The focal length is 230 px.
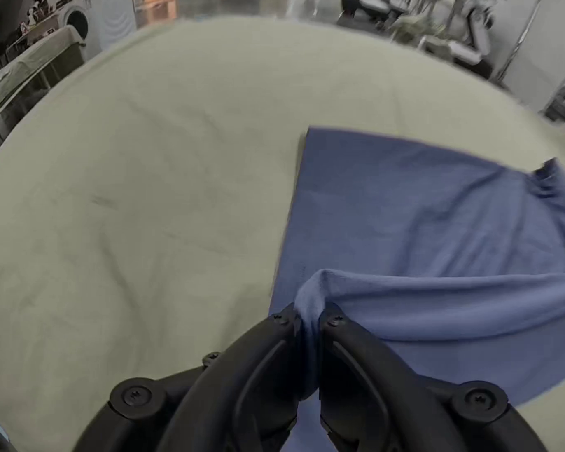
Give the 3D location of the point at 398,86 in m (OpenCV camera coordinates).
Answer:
(0.210, -0.257, 0.343)

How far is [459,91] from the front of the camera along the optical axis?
386mm

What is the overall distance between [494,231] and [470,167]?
0.100 meters

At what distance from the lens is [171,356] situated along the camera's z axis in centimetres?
14.3

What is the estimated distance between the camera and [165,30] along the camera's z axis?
0.486 metres

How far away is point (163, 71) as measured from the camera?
1.093 ft

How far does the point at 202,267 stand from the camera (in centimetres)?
17.6

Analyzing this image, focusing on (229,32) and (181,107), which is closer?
(181,107)

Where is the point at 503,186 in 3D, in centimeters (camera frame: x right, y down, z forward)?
(29.0, -4.6, 21.2)

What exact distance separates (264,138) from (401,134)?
7.17 inches

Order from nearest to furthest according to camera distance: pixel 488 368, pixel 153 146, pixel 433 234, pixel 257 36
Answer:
1. pixel 488 368
2. pixel 433 234
3. pixel 153 146
4. pixel 257 36

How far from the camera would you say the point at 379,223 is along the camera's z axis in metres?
0.194

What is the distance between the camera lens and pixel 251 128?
254 mm

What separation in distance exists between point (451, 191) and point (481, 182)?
6.8cm

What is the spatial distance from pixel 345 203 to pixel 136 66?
0.500 m

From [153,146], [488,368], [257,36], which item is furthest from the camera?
[257,36]

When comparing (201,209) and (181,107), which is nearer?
(201,209)

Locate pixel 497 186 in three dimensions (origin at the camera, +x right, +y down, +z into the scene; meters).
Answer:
(0.278, -0.045, 0.213)

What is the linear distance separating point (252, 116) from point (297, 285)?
209 mm

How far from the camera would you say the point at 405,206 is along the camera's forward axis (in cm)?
20.2

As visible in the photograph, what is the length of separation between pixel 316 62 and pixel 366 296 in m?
0.414

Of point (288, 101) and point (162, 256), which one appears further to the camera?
point (288, 101)

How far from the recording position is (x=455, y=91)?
384 millimetres
